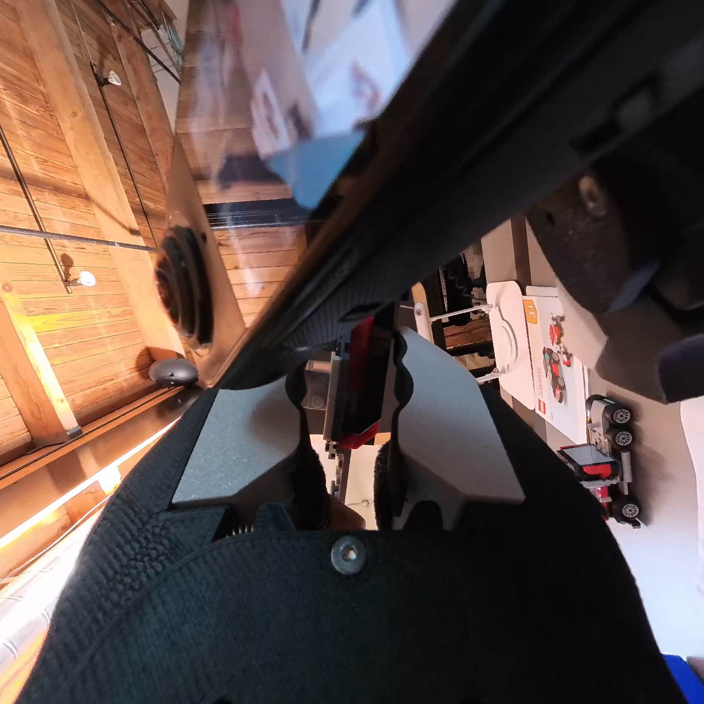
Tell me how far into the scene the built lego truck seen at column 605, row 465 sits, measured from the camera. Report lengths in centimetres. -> 29.7 centimeters
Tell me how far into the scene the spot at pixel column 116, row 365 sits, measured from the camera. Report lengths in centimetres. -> 276.3 centimeters
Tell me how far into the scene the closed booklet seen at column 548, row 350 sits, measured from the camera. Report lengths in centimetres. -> 41.7 centimeters
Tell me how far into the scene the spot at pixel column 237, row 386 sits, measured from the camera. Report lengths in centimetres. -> 7.2 centimeters
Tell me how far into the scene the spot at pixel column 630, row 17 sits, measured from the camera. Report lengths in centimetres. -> 2.4 centimeters
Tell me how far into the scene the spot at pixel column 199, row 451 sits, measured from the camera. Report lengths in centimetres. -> 7.2 centimeters
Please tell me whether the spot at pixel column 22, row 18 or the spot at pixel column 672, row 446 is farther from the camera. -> the spot at pixel column 22, row 18
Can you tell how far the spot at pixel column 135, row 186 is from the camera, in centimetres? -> 345.9 centimeters
